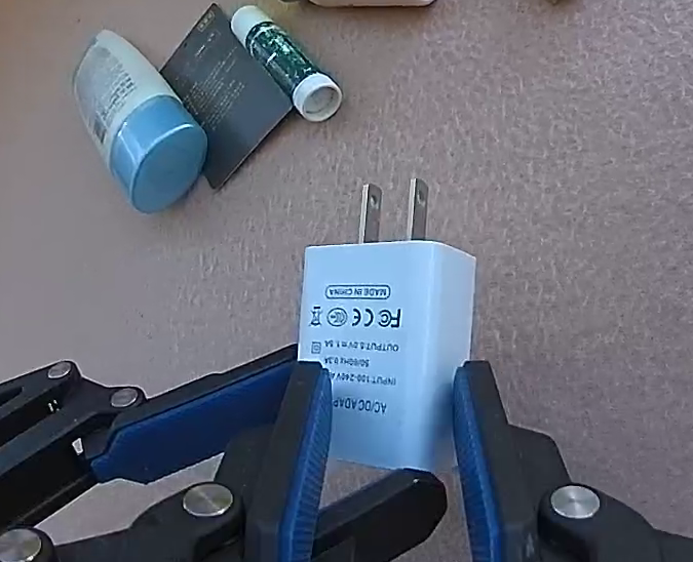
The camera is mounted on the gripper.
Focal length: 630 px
How far apart, point to point, are the spot at (x=5, y=117) and the spot at (x=128, y=125), in millimetres? -> 259 mm
What's the camera's distance to the spot at (x=66, y=243), in millimetres? -> 318 mm
Report the depth difference of the spot at (x=163, y=150) with respect to the spot at (x=500, y=19). Measure in millimetres. -> 55 mm
I want to know how far the spot at (x=224, y=532) is from the camera. Measure in millimetres. -> 77 mm
For this image, determine the depth of the spot at (x=128, y=125). Measure in millimetres. -> 247 mm
how far the spot at (x=500, y=19) from the spot at (x=66, y=243)
Measure in millimetres. -> 249 mm
Estimate how far from the lens the spot at (x=5, y=117) is. Measure in millimetres. -> 429 mm
